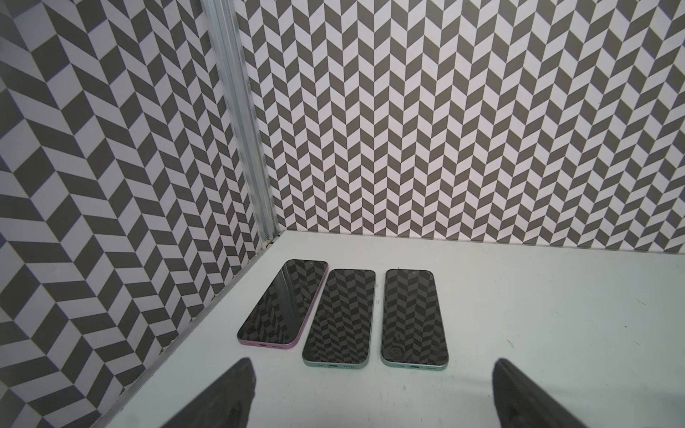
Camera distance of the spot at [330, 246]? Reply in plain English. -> I'd say 45.0 cm.
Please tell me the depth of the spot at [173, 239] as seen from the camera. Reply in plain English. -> It's about 31.5 cm away.
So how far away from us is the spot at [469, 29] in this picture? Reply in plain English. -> The camera is 35.5 cm from the spot at [469, 29].
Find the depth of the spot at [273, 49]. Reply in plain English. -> Looks like 40.1 cm.
